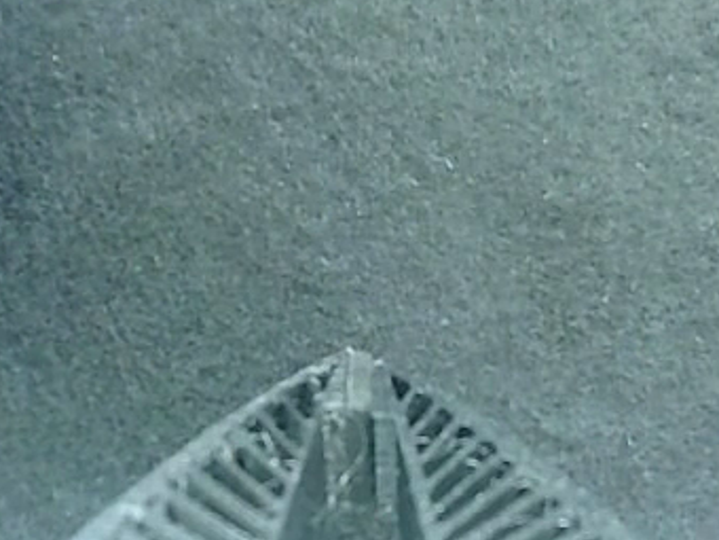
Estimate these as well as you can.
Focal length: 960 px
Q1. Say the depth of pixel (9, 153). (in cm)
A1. Somewhere near 16 cm.

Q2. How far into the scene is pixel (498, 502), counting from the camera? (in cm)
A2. Close to 10 cm.

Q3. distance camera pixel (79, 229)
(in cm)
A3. 15 cm.

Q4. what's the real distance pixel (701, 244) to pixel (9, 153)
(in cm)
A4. It comes to 11 cm.

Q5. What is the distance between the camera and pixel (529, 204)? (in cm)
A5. That's 15 cm.

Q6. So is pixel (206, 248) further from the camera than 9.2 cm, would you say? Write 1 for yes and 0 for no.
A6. 1

